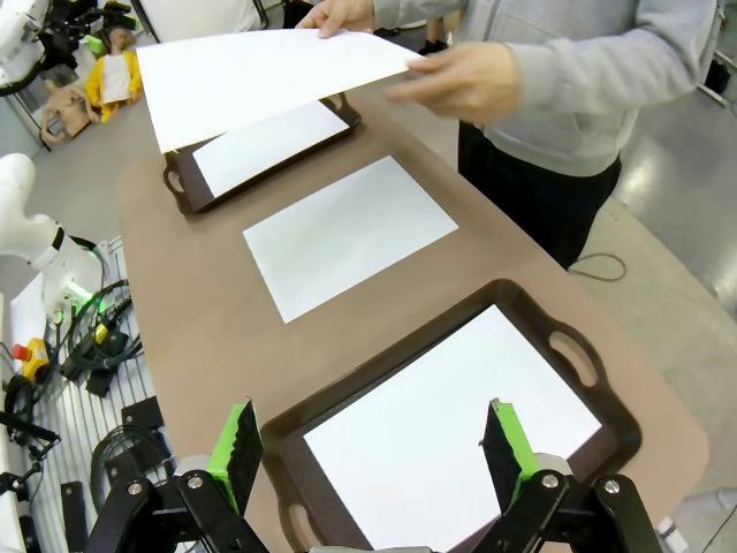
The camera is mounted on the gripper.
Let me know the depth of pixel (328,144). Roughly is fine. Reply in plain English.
Seen from the camera, pixel (328,144) lies at a depth of 0.76 meters.
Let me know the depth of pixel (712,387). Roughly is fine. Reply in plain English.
Seen from the camera, pixel (712,387) lies at a depth of 1.18 meters.
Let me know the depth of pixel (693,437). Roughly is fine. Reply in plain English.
Seen from the camera, pixel (693,437) lies at a depth of 0.40 meters.
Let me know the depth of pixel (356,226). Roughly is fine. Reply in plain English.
Seen from the camera, pixel (356,226) lies at a depth of 0.65 meters.
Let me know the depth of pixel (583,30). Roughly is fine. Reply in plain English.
Seen from the camera, pixel (583,30) lies at a depth of 0.44 meters.
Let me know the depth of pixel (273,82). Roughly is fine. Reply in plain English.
Seen from the camera, pixel (273,82) lies at a depth of 0.39 meters.
